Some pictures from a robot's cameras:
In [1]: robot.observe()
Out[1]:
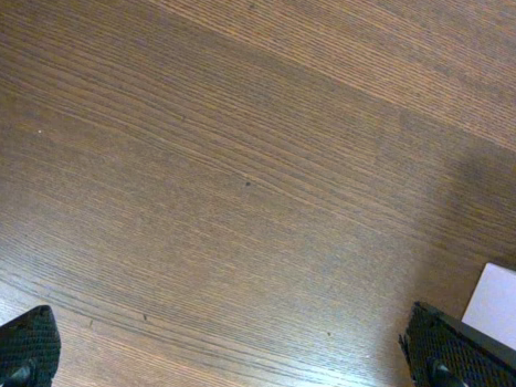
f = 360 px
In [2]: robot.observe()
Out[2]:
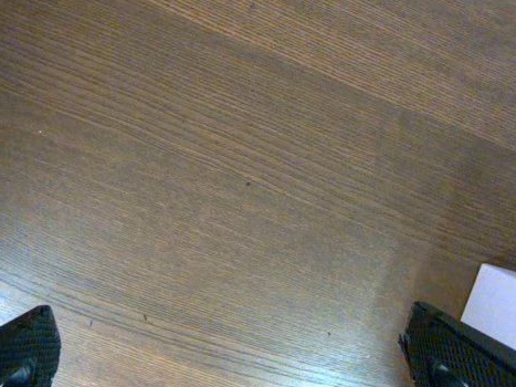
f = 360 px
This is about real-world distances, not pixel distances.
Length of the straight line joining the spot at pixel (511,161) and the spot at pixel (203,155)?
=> about 26.4 centimeters
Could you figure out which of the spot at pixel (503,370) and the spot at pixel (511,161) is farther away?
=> the spot at pixel (511,161)
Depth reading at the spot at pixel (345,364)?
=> about 33.0 centimeters
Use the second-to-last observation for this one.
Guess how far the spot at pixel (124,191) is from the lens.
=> about 29.7 centimeters
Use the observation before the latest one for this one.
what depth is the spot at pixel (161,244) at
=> about 30.5 centimeters
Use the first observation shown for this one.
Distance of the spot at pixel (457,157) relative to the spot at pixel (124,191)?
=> about 28.4 centimeters
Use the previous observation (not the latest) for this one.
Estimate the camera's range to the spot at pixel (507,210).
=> about 32.4 centimeters
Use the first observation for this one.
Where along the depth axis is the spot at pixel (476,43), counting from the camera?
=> about 30.6 centimeters
